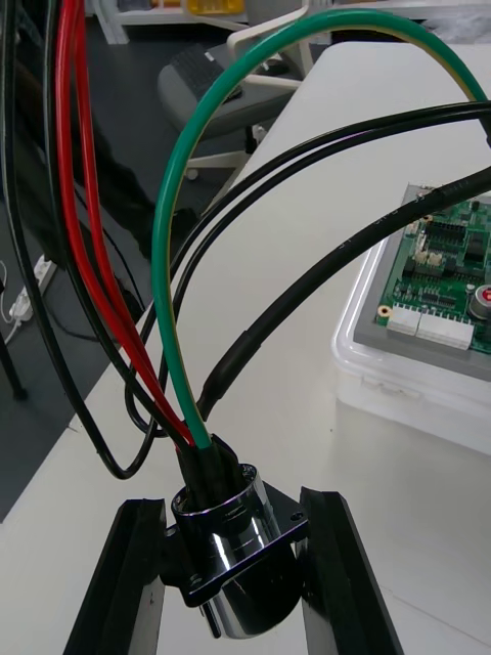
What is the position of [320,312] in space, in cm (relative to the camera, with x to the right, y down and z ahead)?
(9.0, -1.5, 46.1)

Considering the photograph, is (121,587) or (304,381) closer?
(121,587)

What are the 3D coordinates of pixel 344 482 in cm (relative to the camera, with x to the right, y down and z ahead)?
(9.0, 13.9, 35.4)

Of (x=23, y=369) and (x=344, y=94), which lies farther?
(x=23, y=369)

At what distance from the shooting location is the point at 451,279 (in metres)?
0.283

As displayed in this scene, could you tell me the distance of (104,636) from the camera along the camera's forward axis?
60mm

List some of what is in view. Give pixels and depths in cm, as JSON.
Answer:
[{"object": "board", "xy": [450, 265], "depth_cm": 28.4}, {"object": "round shiny metal socket", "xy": [230, 553], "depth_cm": 8.5}]

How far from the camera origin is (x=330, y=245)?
514 mm

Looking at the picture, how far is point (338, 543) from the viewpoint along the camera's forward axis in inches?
3.07

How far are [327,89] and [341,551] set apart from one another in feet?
2.649

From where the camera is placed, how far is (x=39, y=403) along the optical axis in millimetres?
1447

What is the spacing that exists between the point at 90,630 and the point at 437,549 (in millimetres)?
336

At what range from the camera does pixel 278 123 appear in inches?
27.14

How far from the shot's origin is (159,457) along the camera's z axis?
398mm

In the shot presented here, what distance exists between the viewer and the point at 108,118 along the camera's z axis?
226.3cm

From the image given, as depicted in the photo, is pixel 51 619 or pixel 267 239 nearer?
pixel 51 619

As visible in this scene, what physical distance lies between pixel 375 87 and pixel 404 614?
0.754 meters

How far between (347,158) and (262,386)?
388 millimetres
